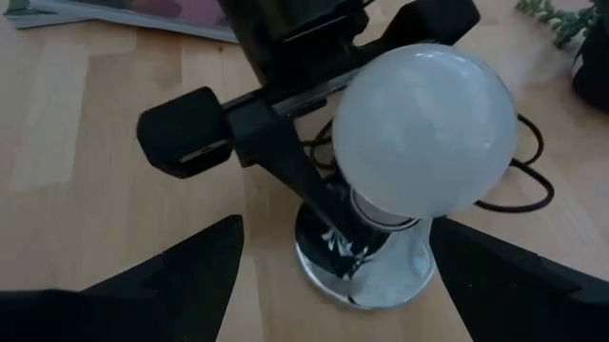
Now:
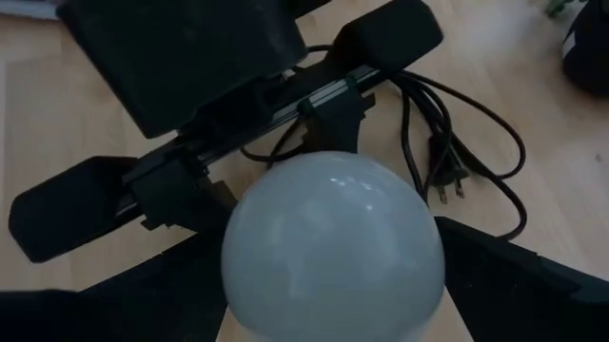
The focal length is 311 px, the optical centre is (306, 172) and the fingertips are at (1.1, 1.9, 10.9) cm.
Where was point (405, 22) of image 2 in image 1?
[450, 2]
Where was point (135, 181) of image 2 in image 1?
[230, 112]
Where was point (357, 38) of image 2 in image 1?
[416, 11]
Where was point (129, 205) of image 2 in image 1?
[220, 141]
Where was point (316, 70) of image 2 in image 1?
[376, 44]
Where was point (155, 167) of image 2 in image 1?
[245, 101]
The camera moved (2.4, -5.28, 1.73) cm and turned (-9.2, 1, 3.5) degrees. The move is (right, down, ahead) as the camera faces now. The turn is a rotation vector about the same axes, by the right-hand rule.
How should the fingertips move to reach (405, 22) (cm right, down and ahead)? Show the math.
Match in image 1: (450, 2)
Lens distortion: small
Corrected for the turn = (450, 2) rotated by (9.2, -1, -3.5) degrees = (446, -78)
Shift in y = -78 - 22 = -100 px
Pixels from centre = -78 - 172 = -250 px
Depth = (focal length × move down - pixels from centre × move ahead) / shift = (311 × (-5.28) - (-250) × 1.73) / (-100) = (-1642.08 - (-432.5)) / (-100) = -1209.58 / (-100) = 12.1 cm
Right of the camera = (x - centre x) × depth / focal length = (405 - 306) × 12.1 / 311 = 3.9 cm
Down from the camera = (y - centre y) × depth / focal length = (22 - 172) × 12.1 / 311 = -5.8 cm
Offset = (right, down, depth) - fingertips = (3.9, -5.8, 12.1) - (1.1, 1.9, 10.9) = (2.8, -7.7, 1.2) cm
Is that point where the fingertips would close? no
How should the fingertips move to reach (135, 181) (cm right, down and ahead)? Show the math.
Match in image 1: (230, 112)
Lens distortion: small
Corrected for the turn = (230, 112) rotated by (9.2, -1, -3.5) degrees = (215, 63)
Shift in y = 63 - 181 = -118 px
Pixels from centre = 63 - 172 = -109 px
Depth = (focal length × move down - pixels from centre × move ahead) / shift = (311 × (-5.28) - (-109) × 1.73) / (-118) = (-1642.08 - (-188.57)) / (-118) = -1453.51 / (-118) = 12.3 cm
Right of the camera = (x - centre x) × depth / focal length = (135 - 306) × 12.3 / 311 = -6.8 cm
Down from the camera = (y - centre y) × depth / focal length = (181 - 172) × 12.3 / 311 = 0.4 cm
Offset = (right, down, depth) - fingertips = (-6.8, 0.4, 12.3) - (1.1, 1.9, 10.9) = (-7.9, -1.5, 1.4) cm
Is that point where the fingertips would close? no
